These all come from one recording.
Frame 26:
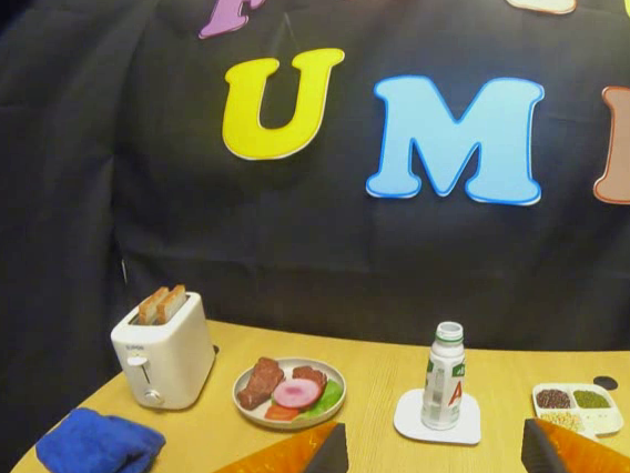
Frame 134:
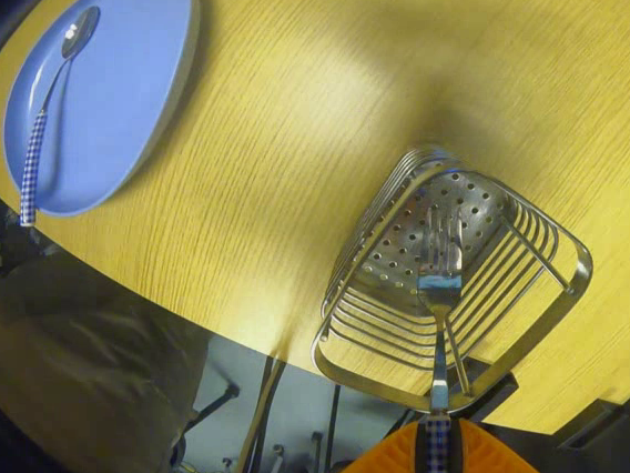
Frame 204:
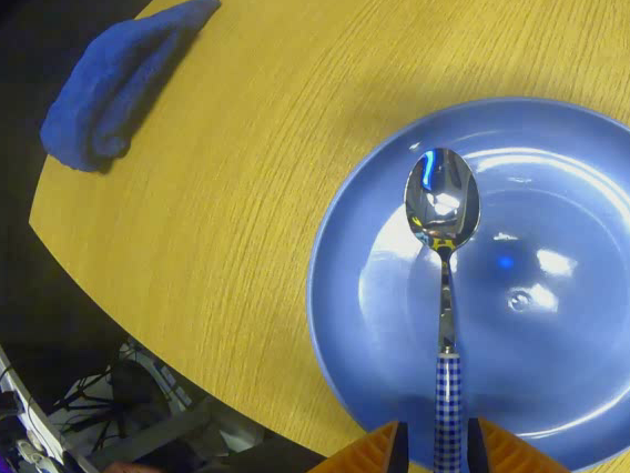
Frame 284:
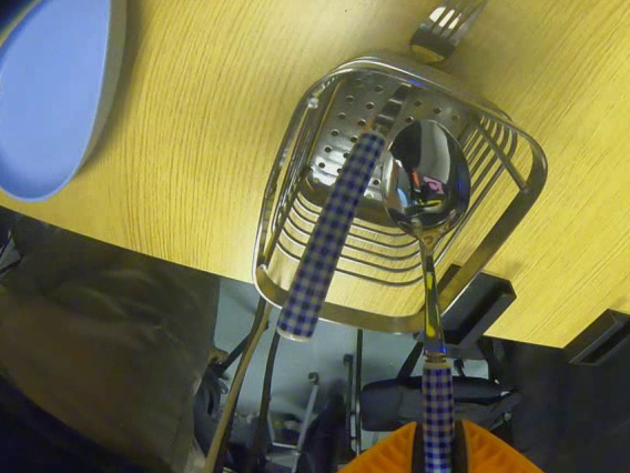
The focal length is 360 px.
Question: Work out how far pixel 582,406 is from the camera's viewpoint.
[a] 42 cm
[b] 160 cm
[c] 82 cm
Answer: a

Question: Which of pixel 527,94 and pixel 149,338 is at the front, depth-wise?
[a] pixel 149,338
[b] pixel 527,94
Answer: b

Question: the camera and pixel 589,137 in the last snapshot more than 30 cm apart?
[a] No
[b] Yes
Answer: a

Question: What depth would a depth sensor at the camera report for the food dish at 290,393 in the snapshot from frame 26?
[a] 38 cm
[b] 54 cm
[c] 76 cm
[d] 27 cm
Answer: b

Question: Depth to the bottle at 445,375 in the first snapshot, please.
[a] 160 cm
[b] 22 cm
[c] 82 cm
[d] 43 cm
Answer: d

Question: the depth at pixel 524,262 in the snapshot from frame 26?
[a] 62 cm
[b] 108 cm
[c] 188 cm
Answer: a

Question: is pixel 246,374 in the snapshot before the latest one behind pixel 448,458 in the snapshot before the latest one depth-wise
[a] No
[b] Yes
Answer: b

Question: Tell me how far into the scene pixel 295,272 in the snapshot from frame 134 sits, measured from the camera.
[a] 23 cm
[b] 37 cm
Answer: a

